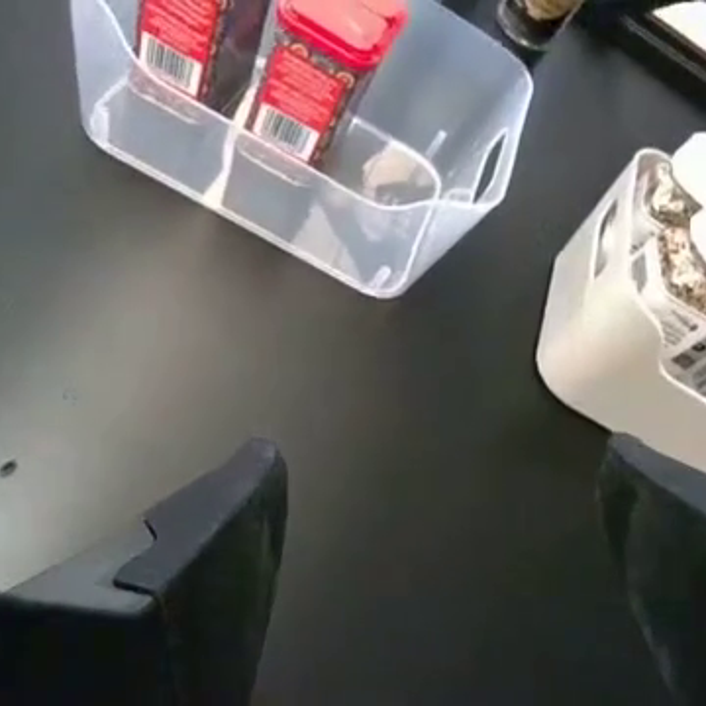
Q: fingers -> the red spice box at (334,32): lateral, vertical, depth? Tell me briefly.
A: You'd move 3.1 centimetres left, 9.5 centimetres up and 20.5 centimetres forward.
